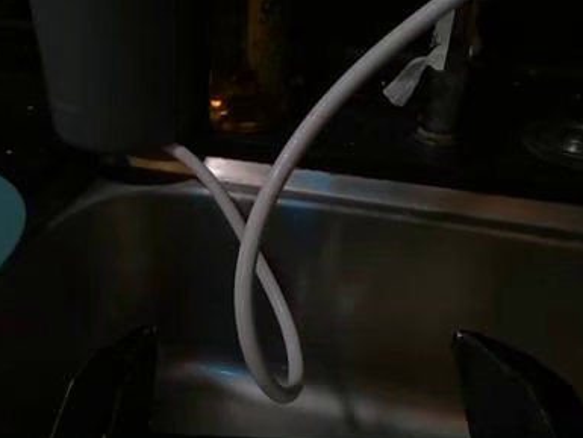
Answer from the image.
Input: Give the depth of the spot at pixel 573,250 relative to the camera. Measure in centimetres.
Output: 39.8 cm.
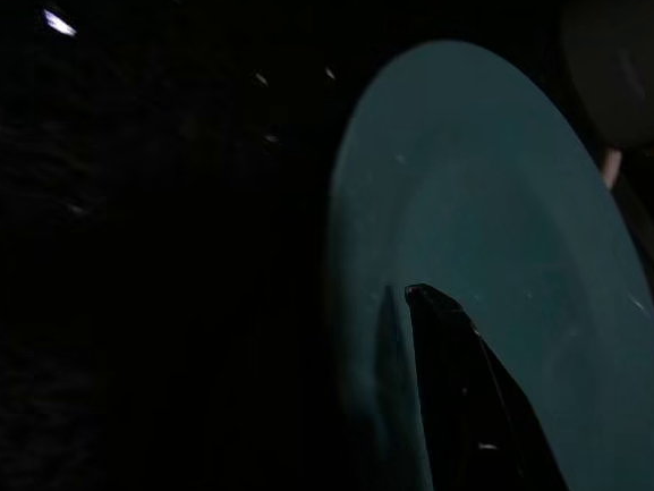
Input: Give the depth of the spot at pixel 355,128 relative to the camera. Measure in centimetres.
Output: 11.4 cm.
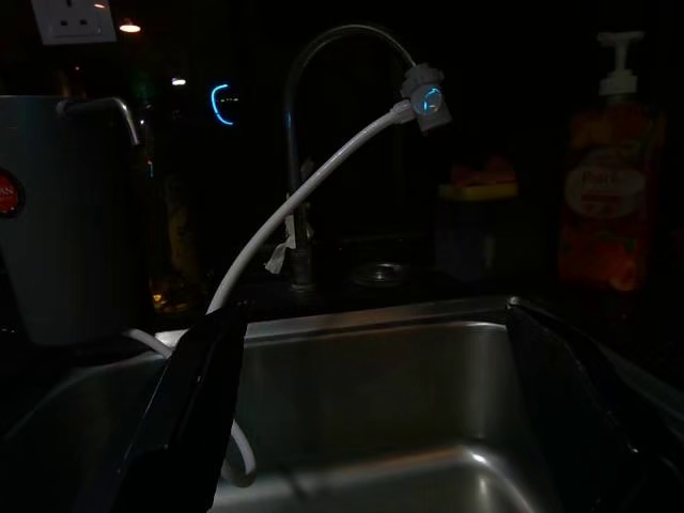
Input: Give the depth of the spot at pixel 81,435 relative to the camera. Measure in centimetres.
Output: 39.5 cm.
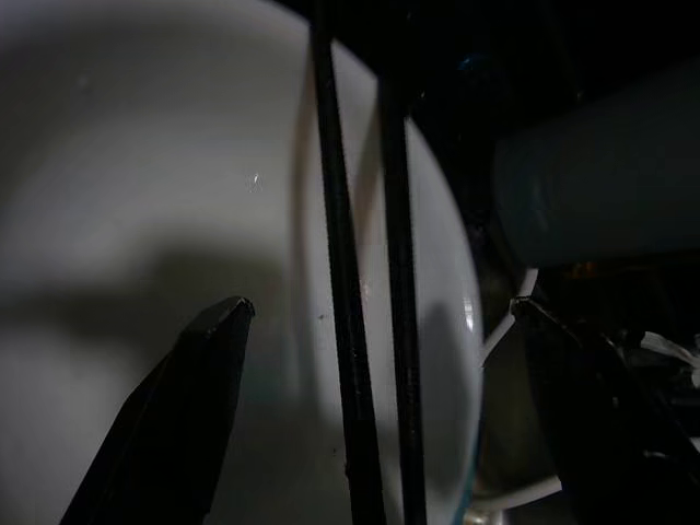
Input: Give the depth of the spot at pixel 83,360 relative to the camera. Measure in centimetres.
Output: 10.4 cm.
